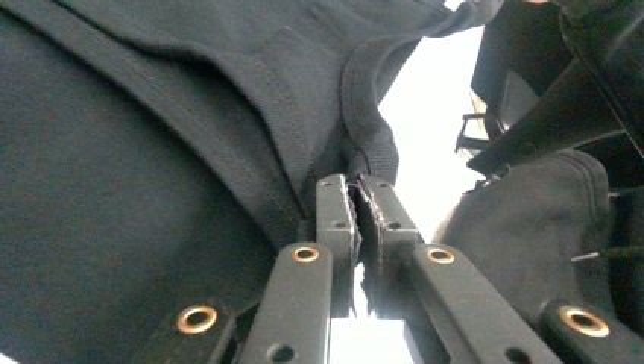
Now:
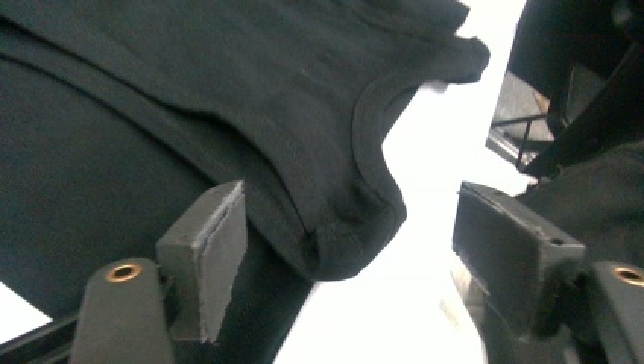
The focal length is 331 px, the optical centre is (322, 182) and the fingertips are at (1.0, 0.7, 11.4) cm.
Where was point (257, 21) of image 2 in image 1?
out of view
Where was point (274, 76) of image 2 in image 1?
[257, 25]
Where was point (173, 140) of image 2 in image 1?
[141, 89]
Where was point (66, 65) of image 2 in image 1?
out of view
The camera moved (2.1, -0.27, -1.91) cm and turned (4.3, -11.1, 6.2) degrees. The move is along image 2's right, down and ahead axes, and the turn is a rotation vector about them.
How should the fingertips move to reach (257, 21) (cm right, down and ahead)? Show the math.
In image 1: out of view, so can't triangulate
Depth ~ 20.3 cm
Right of the camera = (x - centre x) * depth / focal length = (257 - 322) * 20.3 / 331 = -4.0 cm
Down from the camera = (y - centre y) * depth / focal length = (21 - 182) * 20.3 / 331 = -9.9 cm
Offset = (right, down, depth) - fingertips = (-4.0, -9.9, 20.3) - (1.0, 0.7, 11.4) = (-5.0, -10.6, 8.9) cm
Between the fingers? no
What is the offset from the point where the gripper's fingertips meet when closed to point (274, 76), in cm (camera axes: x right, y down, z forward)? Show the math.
In image 1: (257, 25)
Lens distortion: small
Without the rotation = (257, 25) rotated by (-4.3, 11.1, -6.2) degrees = (309, 62)
Disparity in x = 309 - 274 = 35 px
Pixels from centre = 309 - 322 = -13 px
Depth = (focal length * move right - pixels from centre * move ahead) / disparity = (331 * 2.1 - (-13) * (-1.91)) / 35 = (695.1 - 24.83) / 35 = 670.27 / 35 = 19.2 cm
Right of the camera = (x - centre x) * depth / focal length = (274 - 322) * 19.2 / 331 = -2.8 cm
Down from the camera = (y - centre y) * depth / focal length = (76 - 182) * 19.2 / 331 = -6.1 cm
Offset = (right, down, depth) - fingertips = (-2.8, -6.1, 19.2) - (1.0, 0.7, 11.4) = (-3.8, -6.8, 7.8) cm
Between the fingers? no
